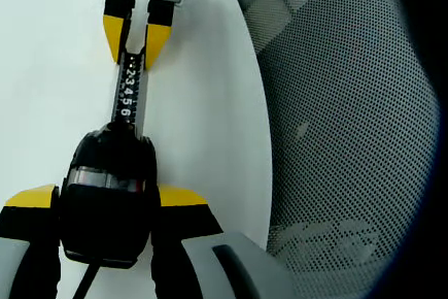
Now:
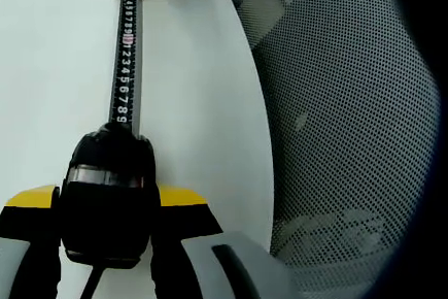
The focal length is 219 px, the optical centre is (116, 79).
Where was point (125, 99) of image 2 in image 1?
[129, 99]
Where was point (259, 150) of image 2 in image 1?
[259, 154]
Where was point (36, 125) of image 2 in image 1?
[41, 122]
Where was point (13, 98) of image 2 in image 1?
[19, 94]
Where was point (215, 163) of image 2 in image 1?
[216, 166]
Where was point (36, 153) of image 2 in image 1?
[40, 149]
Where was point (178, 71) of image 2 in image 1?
[183, 74]
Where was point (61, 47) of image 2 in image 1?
[67, 46]
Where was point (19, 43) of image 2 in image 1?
[25, 40]
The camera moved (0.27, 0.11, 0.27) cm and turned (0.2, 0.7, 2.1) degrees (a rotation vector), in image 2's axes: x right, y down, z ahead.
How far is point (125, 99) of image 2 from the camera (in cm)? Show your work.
Match in image 1: (129, 99)
Lens distortion: small
Corrected for the turn = (129, 99) rotated by (-0.2, -0.7, -2.1) degrees = (127, 99)
Disparity in x = 127 - 125 = 2 px, too small to triangulate
Depth ≈ 19.8 cm
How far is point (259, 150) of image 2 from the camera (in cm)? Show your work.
Match in image 1: (259, 154)
Lens distortion: too large to triangulate
Depth ≈ 16.3 cm
